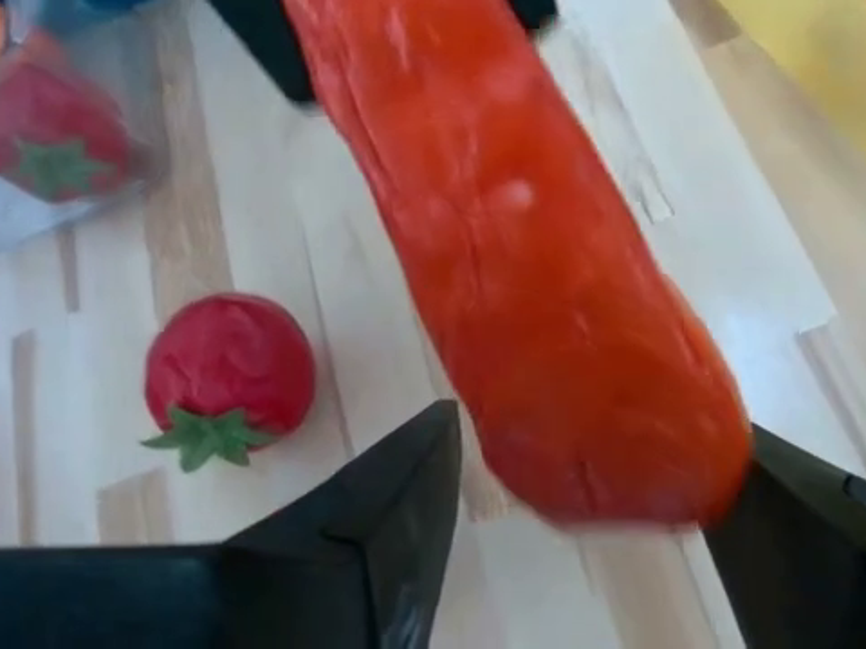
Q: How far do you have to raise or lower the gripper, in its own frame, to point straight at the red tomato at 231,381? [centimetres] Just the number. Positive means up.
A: -4.0
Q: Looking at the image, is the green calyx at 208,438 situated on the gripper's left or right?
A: left
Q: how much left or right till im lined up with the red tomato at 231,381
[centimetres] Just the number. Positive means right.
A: -12.0
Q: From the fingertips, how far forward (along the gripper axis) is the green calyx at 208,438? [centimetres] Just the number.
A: 10.2
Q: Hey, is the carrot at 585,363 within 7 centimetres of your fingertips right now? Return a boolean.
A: True
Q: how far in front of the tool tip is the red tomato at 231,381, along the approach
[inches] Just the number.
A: 4.1
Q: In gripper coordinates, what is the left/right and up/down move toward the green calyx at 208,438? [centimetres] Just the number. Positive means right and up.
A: [-13.3, -6.4]
